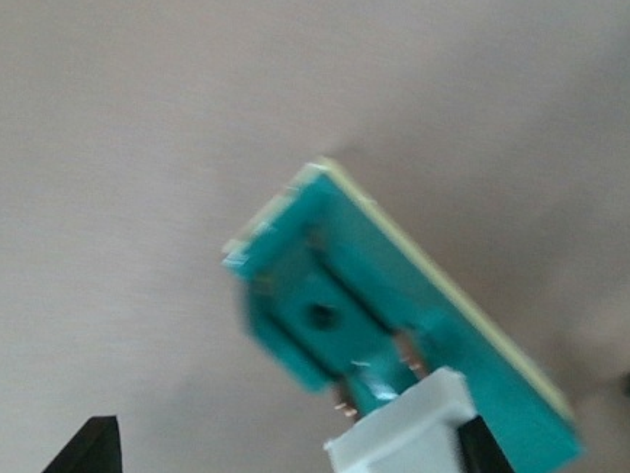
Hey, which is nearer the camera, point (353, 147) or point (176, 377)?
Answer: point (353, 147)
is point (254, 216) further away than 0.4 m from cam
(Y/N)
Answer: N
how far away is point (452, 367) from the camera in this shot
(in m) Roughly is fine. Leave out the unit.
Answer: 0.16
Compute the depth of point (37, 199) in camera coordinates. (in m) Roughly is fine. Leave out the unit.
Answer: 0.21
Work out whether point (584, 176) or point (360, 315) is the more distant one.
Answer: point (584, 176)
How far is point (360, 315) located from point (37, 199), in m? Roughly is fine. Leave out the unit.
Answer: 0.14
